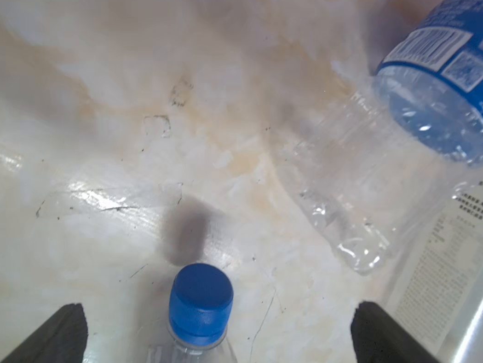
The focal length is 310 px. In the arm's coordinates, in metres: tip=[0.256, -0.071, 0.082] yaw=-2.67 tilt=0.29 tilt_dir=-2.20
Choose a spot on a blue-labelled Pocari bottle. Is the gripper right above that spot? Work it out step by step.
Blue-labelled Pocari bottle: at (472, 76)
Where the gripper would land: (176, 201)
Error right in the picture ≈ 0.106 m
Error up in the picture ≈ 0.064 m
Picture right, in the arm's axes = (cos(yaw), sin(yaw)) = (cos(-2.67), sin(-2.67)) = (-0.891, -0.454)
Picture up, in the arm's axes = (-sin(yaw), cos(yaw)) = (0.454, -0.891)
Move = error right × picture right + error up × picture up = 0.106 × (-0.891, -0.454) + 0.064 × (0.454, -0.891) = (-0.065, -0.105) m
New position = tip + move = (0.256, -0.071) + (-0.065, -0.105) = (0.191, -0.176) m
Length of the move = √((-0.065)² + (-0.105)²) = 0.123 m
Lined up (within 0.02 m)? 0.123 ≥ 0.02, so no
